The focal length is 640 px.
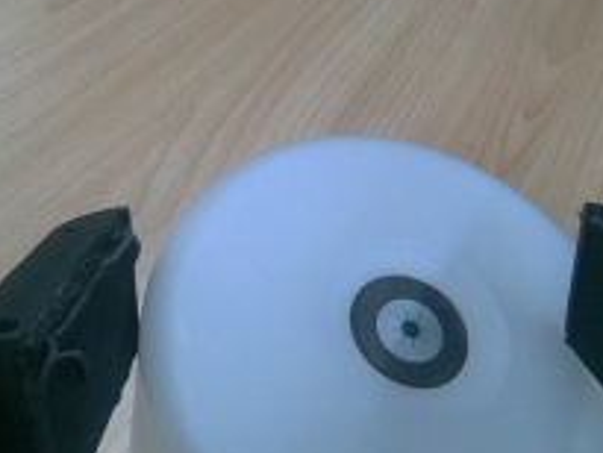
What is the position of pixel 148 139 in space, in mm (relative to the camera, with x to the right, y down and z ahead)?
(-64, -36, 263)

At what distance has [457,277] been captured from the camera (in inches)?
4.29

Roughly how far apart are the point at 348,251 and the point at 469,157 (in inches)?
8.25

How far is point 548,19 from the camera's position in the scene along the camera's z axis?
39.1 cm

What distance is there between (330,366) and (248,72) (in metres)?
0.23

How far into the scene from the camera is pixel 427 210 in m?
0.12

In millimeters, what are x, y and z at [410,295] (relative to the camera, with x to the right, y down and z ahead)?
(18, 11, 105)

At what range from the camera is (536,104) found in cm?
33.8

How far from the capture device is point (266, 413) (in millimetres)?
88

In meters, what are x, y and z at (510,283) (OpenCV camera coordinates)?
(0.036, 0.010, 0.110)

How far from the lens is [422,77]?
32.9 cm

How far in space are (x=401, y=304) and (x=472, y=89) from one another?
25.3 cm

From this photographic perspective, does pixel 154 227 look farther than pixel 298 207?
Yes

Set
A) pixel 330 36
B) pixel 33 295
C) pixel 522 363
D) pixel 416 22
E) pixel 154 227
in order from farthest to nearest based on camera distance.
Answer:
pixel 416 22, pixel 330 36, pixel 154 227, pixel 522 363, pixel 33 295

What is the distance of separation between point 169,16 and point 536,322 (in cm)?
26.0

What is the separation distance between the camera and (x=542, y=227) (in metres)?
0.12

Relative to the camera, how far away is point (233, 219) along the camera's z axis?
106 mm

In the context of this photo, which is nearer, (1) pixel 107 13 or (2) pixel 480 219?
(2) pixel 480 219

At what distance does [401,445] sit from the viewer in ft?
0.29

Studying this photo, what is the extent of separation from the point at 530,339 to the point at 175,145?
0.625 feet

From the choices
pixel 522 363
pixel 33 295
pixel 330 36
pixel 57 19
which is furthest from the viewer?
pixel 330 36

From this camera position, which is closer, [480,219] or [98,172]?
[480,219]

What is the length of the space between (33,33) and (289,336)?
246 millimetres
